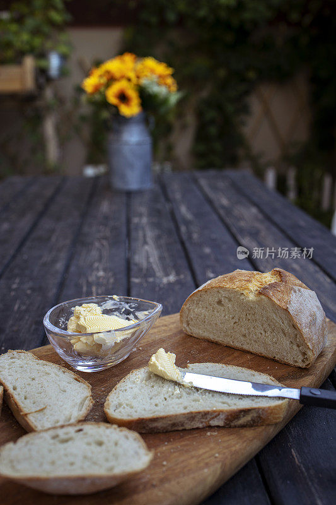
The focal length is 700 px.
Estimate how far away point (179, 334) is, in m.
0.88
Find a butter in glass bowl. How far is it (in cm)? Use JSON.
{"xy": [99, 329], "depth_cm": 78.9}
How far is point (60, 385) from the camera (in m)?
0.76
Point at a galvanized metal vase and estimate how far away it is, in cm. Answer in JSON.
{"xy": [130, 153], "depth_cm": 158.3}
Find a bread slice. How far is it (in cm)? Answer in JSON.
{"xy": [188, 402], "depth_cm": 72.9}
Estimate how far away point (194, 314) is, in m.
0.86
